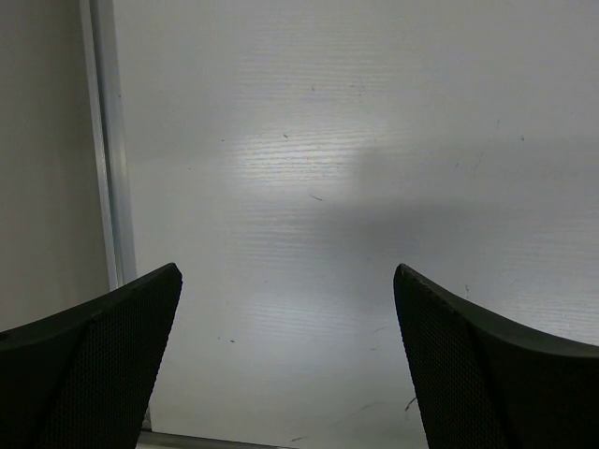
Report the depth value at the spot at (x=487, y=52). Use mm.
about 271 millimetres

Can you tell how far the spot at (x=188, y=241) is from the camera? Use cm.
about 34 centimetres

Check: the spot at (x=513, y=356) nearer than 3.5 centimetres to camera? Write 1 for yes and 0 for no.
0

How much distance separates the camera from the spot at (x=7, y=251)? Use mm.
about 367 millimetres

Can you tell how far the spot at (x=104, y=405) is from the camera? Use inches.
about 4 inches

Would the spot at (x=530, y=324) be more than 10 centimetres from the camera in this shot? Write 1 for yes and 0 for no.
1

